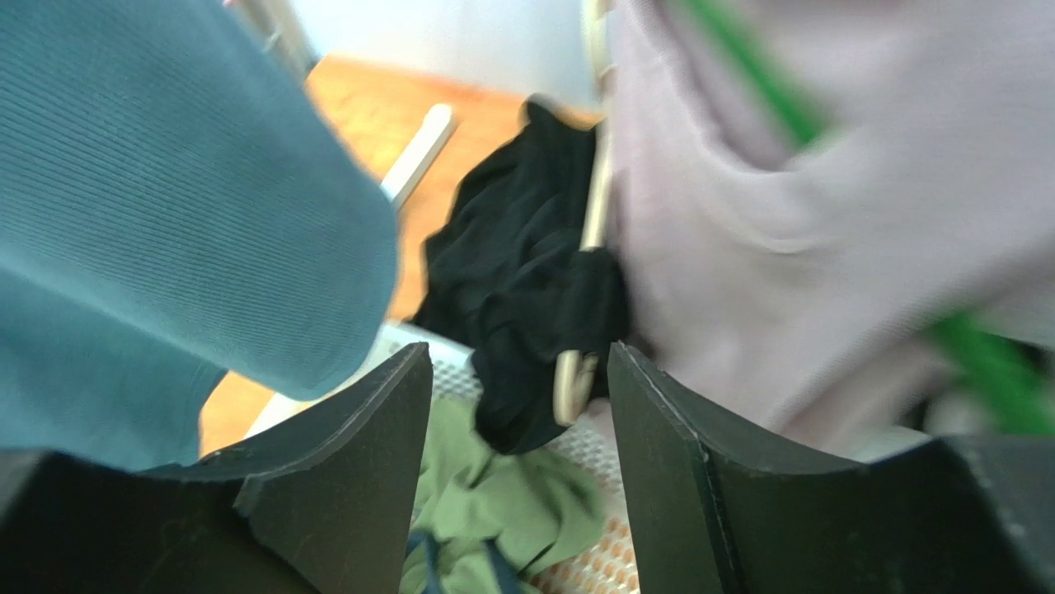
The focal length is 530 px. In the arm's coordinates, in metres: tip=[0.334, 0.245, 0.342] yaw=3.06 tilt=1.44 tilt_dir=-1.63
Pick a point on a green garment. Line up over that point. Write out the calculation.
Green garment: at (518, 500)
Where the gripper would land: (572, 517)
Gap right in the image ≈ -0.035 m
Gap up in the image ≈ 0.008 m
Image right, in the arm's axes = (cos(yaw), sin(yaw)) = (cos(3.06), sin(3.06)) = (-0.997, 0.082)
Image up, in the arm's axes = (-sin(yaw), cos(yaw)) = (-0.082, -0.997)
Move = gap right · image right + gap up · image up = -0.035 · (-0.997, 0.082) + 0.008 · (-0.082, -0.997) = (0.034, -0.011) m
New position = tip + move = (0.334, 0.245) + (0.034, -0.011) = (0.368, 0.234) m
Length of the move = √(0.034² + (-0.011)²) = 0.036 m
Already lined up (within 0.02 m)? 0.036 ≥ 0.02, so no
